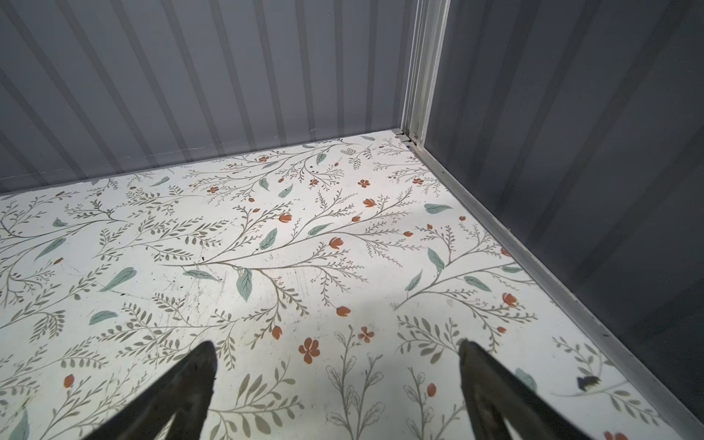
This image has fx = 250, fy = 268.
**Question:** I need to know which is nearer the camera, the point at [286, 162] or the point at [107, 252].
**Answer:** point at [107, 252]

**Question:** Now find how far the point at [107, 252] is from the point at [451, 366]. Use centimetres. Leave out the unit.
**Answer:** 35.9

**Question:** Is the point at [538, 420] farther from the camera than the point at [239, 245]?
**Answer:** no

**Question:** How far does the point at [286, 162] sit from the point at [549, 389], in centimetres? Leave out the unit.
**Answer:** 37.3

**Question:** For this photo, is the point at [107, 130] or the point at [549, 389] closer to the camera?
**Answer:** point at [549, 389]

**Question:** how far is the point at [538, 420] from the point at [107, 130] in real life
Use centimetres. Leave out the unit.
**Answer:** 55.3

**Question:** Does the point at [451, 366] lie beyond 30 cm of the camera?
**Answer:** no

